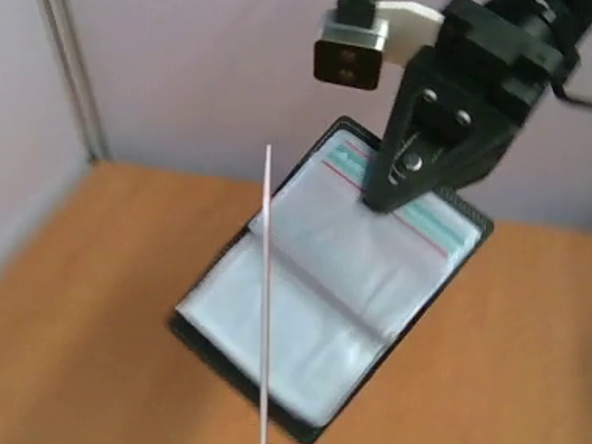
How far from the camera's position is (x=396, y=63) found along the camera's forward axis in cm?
36.1

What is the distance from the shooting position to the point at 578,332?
62.0 cm

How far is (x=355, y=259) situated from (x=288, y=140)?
531 millimetres

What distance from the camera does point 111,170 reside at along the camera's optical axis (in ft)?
2.916

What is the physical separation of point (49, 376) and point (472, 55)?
19.72 inches

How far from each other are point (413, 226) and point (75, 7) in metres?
0.653

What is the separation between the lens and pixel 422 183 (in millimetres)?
318

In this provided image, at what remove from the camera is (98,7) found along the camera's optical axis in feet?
2.579

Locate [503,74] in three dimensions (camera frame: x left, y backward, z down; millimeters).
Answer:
(-101, -311, -72)

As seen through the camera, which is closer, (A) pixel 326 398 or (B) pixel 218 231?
(A) pixel 326 398

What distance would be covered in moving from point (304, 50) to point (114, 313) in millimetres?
381

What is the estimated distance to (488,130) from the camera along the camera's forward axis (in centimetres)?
31.7

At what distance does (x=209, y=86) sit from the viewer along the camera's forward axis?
2.660 feet

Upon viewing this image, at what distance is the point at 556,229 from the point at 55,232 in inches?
24.63

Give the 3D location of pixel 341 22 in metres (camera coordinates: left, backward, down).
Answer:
(-0.025, -0.355, -0.112)

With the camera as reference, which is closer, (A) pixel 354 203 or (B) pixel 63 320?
(A) pixel 354 203

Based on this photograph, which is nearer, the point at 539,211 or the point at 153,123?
the point at 539,211

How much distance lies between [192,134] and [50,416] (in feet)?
1.453

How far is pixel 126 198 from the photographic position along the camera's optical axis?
833 millimetres

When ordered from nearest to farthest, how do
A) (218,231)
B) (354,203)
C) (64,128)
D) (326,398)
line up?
1. (326,398)
2. (354,203)
3. (218,231)
4. (64,128)

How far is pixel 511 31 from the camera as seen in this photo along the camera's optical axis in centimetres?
30.7

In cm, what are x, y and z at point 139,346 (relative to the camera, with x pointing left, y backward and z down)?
(16.5, -62.4, 13.1)

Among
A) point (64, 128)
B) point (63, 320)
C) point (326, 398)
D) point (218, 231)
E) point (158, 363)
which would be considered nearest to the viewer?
point (326, 398)
